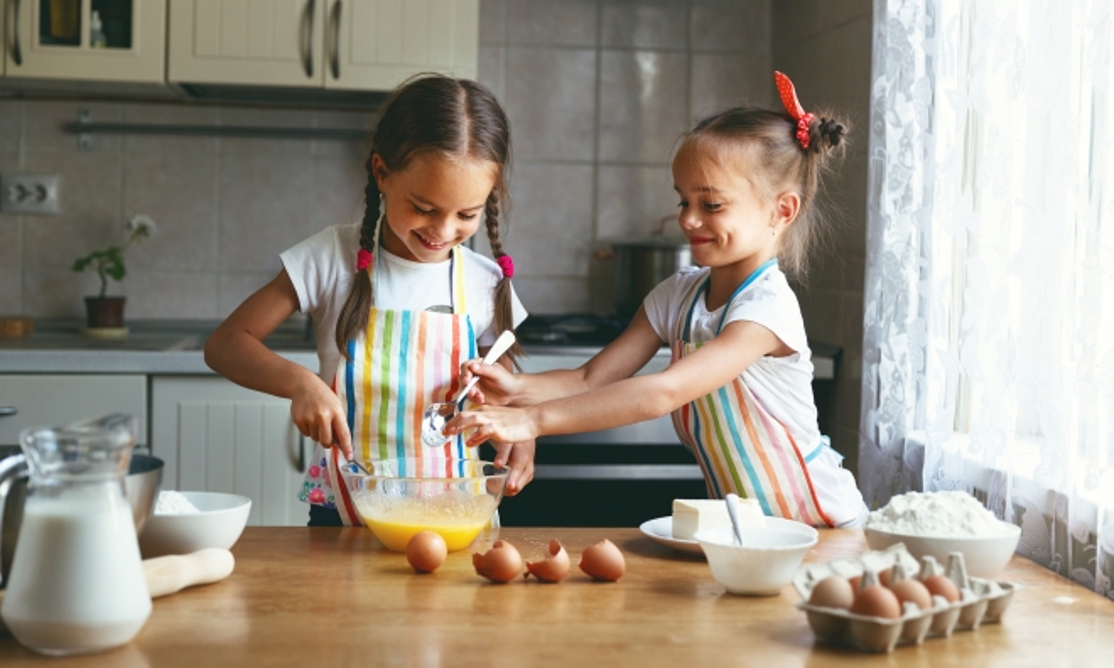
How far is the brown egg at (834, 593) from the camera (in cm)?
103.1
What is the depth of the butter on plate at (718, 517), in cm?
128.6
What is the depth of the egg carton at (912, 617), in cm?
105.8
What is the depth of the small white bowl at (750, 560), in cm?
115.5
